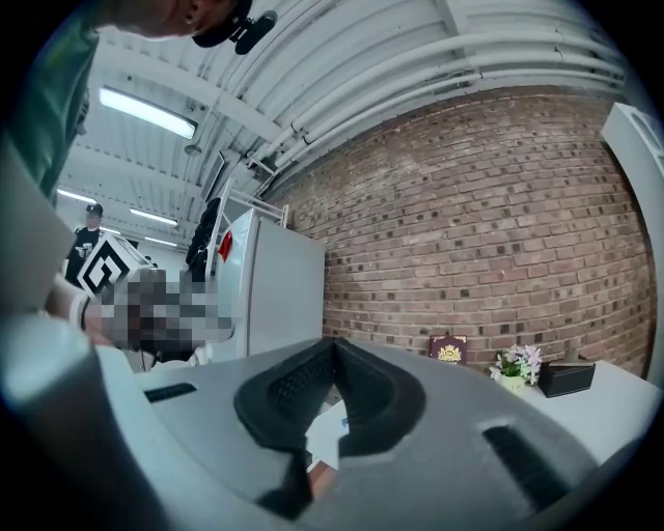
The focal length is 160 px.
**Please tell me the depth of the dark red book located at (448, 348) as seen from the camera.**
approximately 52.8 centimeters

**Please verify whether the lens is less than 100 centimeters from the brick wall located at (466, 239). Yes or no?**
yes

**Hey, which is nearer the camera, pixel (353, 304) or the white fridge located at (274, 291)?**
the white fridge located at (274, 291)

